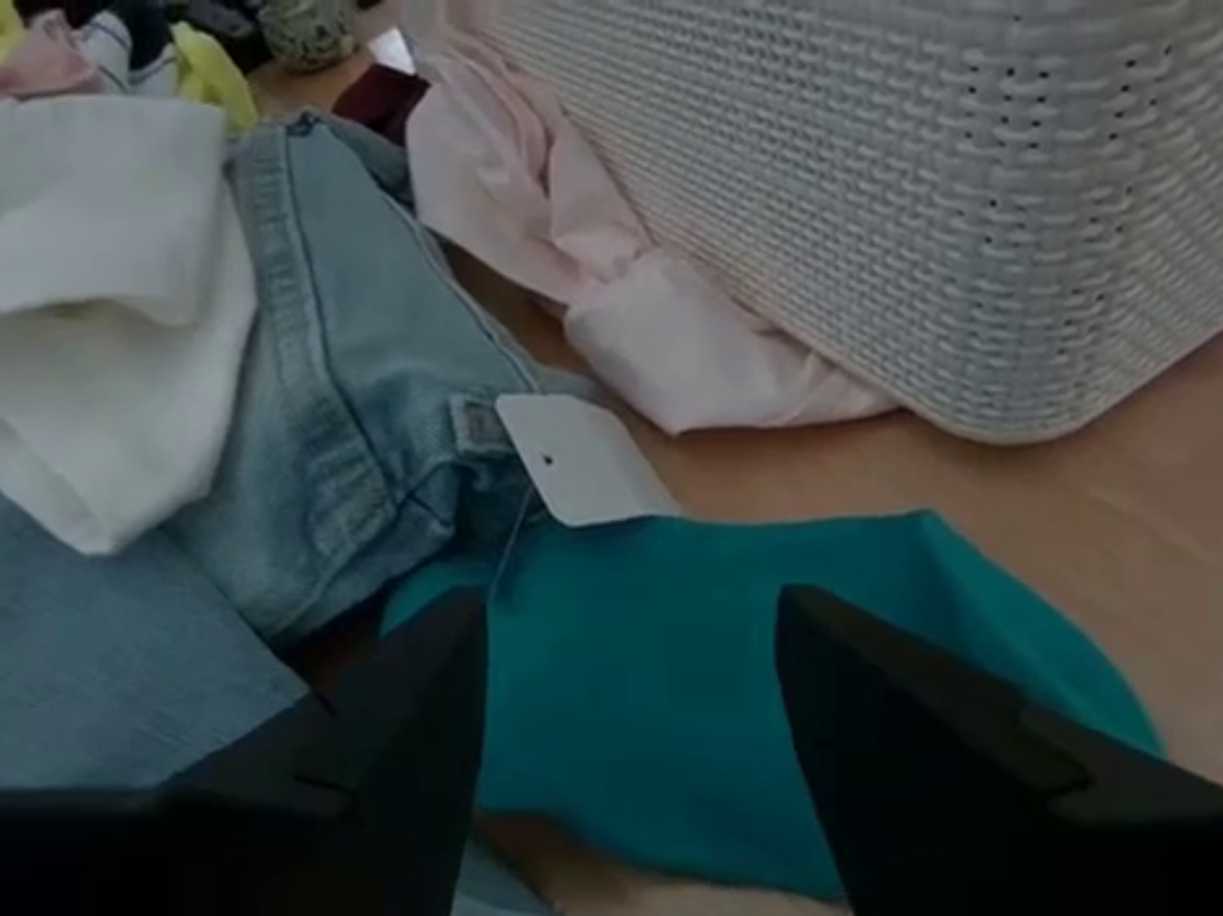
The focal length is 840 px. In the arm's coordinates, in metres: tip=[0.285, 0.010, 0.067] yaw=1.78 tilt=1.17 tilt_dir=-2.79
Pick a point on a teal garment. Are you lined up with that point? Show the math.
Teal garment: at (638, 742)
Spot straight below the gripper: (724, 821)
Gap right in the picture ~ -0.013 m
Gap up in the picture ~ 0.015 m
Picture right, in the arm's axes = (cos(yaw), sin(yaw)) = (cos(1.78), sin(1.78)) = (-0.208, 0.978)
Picture up, in the arm's axes = (-sin(yaw), cos(yaw)) = (-0.978, -0.208)
Move = gap right * picture right + gap up * picture up = -0.013 * (-0.208, 0.978) + 0.015 * (-0.978, -0.208) = (-0.012, -0.016) m
Goal = tip + move = (0.285, 0.010) + (-0.012, -0.016) = (0.273, -0.006) m
Distance to move = sqrt((-0.012)**2 + (-0.016)**2) = 0.02000 m
Lined up (within 0.02 m)? 0.02000 >= 0.02, so no
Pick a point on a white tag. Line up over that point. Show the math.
White tag: at (599, 482)
Spot straight below the gripper: (724, 821)
Gap right in the picture ~ -0.014 m
Gap up in the picture ~ 0.069 m
Picture right, in the arm's axes = (cos(yaw), sin(yaw)) = (cos(1.78), sin(1.78)) = (-0.208, 0.978)
Picture up, in the arm's axes = (-sin(yaw), cos(yaw)) = (-0.978, -0.208)
Move = gap right * picture right + gap up * picture up = -0.014 * (-0.208, 0.978) + 0.069 * (-0.978, -0.208) = (-0.065, -0.028) m
Goal = tip + move = (0.285, 0.010) + (-0.065, -0.028) = (0.220, -0.018) m
Distance to move = sqrt((-0.065)**2 + (-0.028)**2) = 0.071 m
Already lined up (within 0.02 m)? 0.071 >= 0.02, so no
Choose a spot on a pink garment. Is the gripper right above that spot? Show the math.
Pink garment: at (519, 193)
Spot straight below the gripper: (724, 821)
Gap right in the picture ~ -0.030 m
Gap up in the picture ~ 0.187 m
Picture right, in the arm's axes = (cos(yaw), sin(yaw)) = (cos(1.78), sin(1.78)) = (-0.208, 0.978)
Picture up, in the arm's axes = (-sin(yaw), cos(yaw)) = (-0.978, -0.208)
Move = gap right * picture right + gap up * picture up = -0.030 * (-0.208, 0.978) + 0.187 * (-0.978, -0.208) = (-0.177, -0.068) m
Goal = tip + move = (0.285, 0.010) + (-0.177, -0.068) = (0.108, -0.058) m
Distance to move = sqrt((-0.177)**2 + (-0.068)**2) = 0.190 m
Lined up (within 0.02 m)? 0.190 >= 0.02, so no
